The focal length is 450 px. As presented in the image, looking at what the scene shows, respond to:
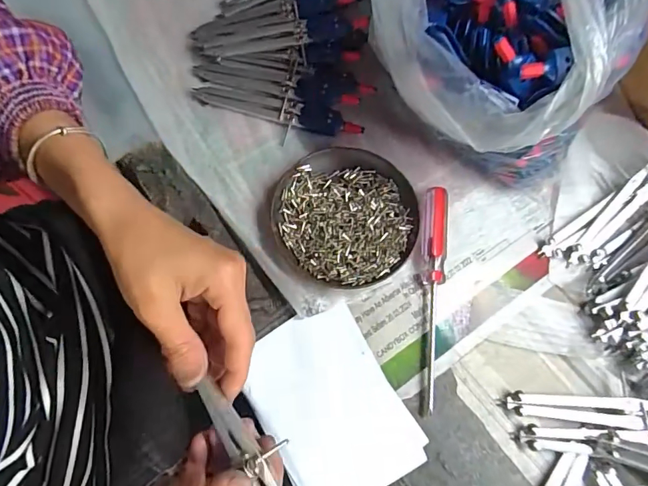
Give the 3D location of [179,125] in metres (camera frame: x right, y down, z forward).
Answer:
(-0.127, -0.104, 0.400)

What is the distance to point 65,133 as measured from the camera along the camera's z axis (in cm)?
28.0

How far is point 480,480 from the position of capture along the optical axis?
0.325 m

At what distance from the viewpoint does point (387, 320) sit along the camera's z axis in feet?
1.178

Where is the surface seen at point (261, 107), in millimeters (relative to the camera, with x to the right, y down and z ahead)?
(-56, -120, 405)

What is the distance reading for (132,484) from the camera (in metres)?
0.410

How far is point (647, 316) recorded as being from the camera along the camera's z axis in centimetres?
35.1

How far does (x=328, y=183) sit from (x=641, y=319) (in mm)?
266

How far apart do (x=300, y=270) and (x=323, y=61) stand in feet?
0.650

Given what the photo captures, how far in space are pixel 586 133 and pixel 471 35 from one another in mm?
175

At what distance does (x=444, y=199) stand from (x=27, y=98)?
30.4cm

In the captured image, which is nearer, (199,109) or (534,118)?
(534,118)

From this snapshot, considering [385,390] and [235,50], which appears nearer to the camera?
[385,390]

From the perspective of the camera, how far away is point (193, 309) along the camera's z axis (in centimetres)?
31.0

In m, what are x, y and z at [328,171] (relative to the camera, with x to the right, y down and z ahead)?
(0.004, -0.060, 0.381)

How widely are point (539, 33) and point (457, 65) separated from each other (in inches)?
2.31

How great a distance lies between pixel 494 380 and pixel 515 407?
2.3cm

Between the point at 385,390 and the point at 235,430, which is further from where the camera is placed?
the point at 385,390

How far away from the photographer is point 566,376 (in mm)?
354

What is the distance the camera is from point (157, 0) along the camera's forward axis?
1.446 ft

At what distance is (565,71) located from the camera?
11.19 inches

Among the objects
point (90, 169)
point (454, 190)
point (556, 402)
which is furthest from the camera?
point (454, 190)

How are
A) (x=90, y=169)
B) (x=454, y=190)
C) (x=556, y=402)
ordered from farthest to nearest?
(x=454, y=190) → (x=556, y=402) → (x=90, y=169)
